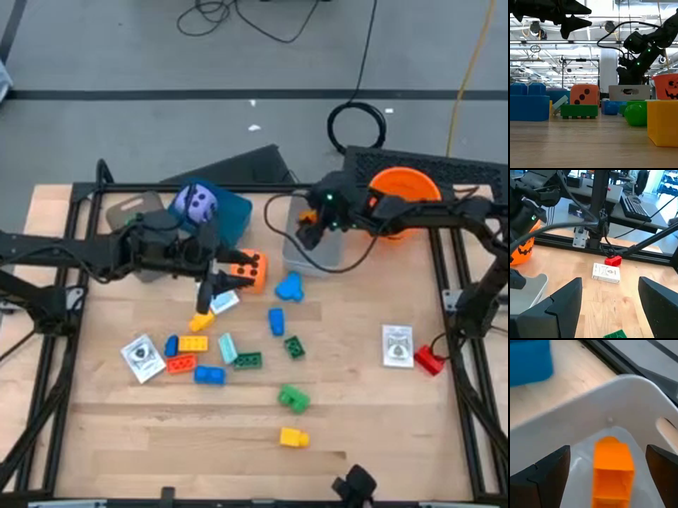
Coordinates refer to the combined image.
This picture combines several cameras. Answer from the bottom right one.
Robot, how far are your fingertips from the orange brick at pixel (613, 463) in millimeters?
13
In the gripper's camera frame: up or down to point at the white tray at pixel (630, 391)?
up
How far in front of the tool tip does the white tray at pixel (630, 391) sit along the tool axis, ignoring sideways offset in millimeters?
33
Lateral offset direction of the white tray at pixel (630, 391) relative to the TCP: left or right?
right
